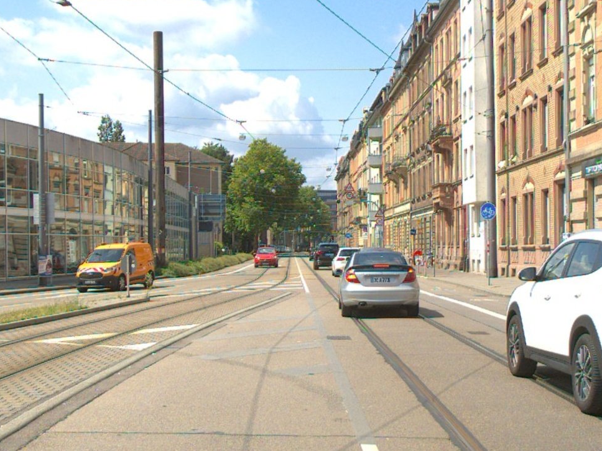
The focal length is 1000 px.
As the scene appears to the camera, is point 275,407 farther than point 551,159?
No

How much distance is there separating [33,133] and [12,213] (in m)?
4.37

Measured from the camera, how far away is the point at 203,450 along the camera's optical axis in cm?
744

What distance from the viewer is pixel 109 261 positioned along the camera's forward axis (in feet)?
129

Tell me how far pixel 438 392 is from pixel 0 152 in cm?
4114

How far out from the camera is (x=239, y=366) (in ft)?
41.5

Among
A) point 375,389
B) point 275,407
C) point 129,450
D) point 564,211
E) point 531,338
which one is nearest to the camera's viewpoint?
point 129,450

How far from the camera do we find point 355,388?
35.3 feet

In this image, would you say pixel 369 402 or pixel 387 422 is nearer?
pixel 387 422

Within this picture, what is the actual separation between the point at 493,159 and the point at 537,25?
939 cm

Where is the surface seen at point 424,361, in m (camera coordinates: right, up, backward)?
(1.60, -1.69, -13.04)

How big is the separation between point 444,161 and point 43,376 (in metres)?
51.8

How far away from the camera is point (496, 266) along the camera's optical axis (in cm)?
4388

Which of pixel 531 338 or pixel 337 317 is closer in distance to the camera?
pixel 531 338

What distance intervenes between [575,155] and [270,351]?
21.4 metres

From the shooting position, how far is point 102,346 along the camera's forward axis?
598 inches

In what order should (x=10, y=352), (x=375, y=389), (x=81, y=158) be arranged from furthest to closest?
(x=81, y=158) → (x=10, y=352) → (x=375, y=389)

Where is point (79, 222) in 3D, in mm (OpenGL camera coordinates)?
(-11888, 159, -53953)

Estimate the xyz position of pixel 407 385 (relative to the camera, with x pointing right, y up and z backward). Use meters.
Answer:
(1.15, -1.66, -10.90)

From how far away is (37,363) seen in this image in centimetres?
1330

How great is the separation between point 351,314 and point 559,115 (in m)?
17.3

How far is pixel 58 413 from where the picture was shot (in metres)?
9.09

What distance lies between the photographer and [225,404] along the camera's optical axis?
31.3ft
